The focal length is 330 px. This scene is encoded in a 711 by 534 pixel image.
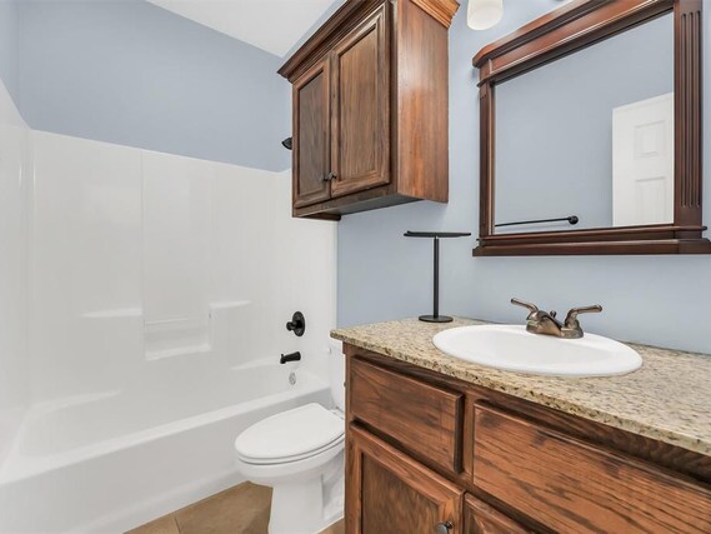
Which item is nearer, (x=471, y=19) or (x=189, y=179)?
(x=471, y=19)

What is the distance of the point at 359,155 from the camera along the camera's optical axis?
1.29 metres

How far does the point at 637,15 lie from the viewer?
849 millimetres

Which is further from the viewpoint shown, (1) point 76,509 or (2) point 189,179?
(2) point 189,179

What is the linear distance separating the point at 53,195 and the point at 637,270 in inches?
106

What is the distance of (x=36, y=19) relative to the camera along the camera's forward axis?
1.89m

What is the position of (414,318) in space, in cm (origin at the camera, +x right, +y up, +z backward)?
(24, -21, -133)

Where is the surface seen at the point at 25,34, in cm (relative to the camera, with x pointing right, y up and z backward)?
(-179, 127, -187)

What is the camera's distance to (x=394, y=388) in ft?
2.80

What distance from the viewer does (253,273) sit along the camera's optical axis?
257 centimetres

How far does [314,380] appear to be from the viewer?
7.01 ft

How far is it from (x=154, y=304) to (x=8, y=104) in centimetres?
119

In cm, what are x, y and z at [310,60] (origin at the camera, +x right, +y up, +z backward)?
(-20, 95, -154)

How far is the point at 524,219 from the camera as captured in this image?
1120 mm

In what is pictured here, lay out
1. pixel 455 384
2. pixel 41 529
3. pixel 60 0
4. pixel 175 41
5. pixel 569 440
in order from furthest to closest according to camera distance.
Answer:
1. pixel 175 41
2. pixel 60 0
3. pixel 41 529
4. pixel 455 384
5. pixel 569 440

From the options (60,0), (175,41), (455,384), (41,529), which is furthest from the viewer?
(175,41)

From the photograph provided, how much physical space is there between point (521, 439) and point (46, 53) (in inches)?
113

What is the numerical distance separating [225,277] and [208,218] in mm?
435

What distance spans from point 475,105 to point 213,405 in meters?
2.42

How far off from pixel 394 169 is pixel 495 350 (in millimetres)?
688

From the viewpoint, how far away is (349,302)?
1917 mm

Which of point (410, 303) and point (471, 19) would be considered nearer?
point (471, 19)

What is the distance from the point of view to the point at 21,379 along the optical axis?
1680mm
